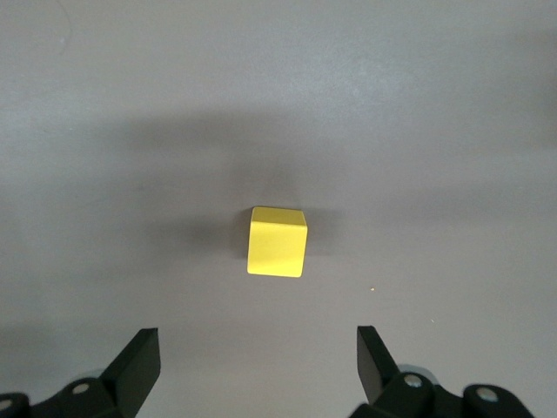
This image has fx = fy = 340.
- gripper opening for the yellow block located at (277, 230): 2 inches.
- the yellow block located at (277, 230) camera distance: 11 inches.
